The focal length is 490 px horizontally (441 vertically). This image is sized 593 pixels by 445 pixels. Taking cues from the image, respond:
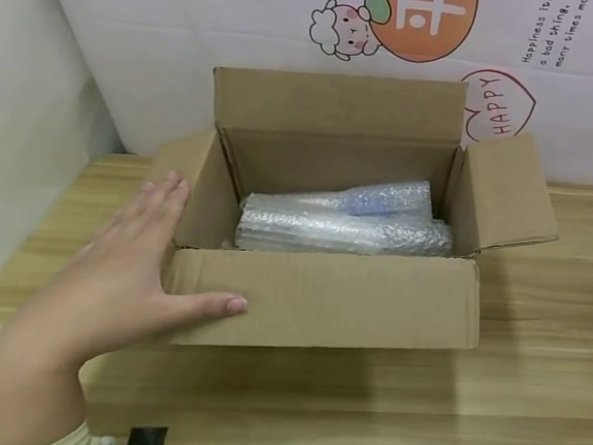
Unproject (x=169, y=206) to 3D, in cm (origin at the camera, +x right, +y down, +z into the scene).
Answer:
(-10.4, -1.7, 45.6)

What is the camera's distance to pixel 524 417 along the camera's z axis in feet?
1.60

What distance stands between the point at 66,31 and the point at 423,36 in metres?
0.44

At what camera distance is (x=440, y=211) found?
0.59 meters

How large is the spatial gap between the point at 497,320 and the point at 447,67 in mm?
352

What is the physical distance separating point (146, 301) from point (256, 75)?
0.25m

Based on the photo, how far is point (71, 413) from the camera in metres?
0.39

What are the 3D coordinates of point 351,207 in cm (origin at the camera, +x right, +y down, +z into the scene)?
(6.1, -1.8, 56.1)

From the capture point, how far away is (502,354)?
536 mm

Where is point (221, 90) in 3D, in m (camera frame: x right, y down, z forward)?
(-0.075, -0.149, 0.512)

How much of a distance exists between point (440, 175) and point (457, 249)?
101 mm

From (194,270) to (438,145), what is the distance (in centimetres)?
27.8

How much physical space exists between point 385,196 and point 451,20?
24.5 centimetres

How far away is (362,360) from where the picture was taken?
0.55 meters

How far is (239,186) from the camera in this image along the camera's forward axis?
0.61 metres

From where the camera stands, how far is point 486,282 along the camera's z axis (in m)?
0.61

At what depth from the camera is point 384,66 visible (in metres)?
0.60

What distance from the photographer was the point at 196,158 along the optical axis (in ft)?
1.69
